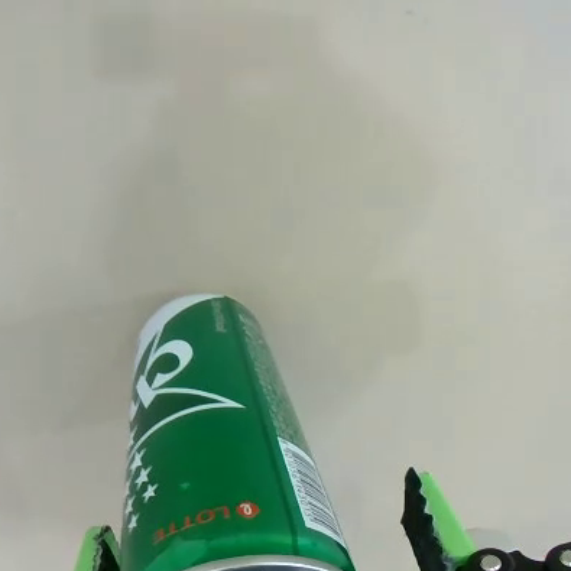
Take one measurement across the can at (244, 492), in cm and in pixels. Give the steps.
Real span ≈ 4.4 cm
Edges: (126, 492), (325, 492)
Span in pixels = 325 − 126 = 199 px
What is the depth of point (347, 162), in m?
0.18
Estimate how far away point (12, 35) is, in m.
0.15
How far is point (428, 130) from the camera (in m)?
0.18
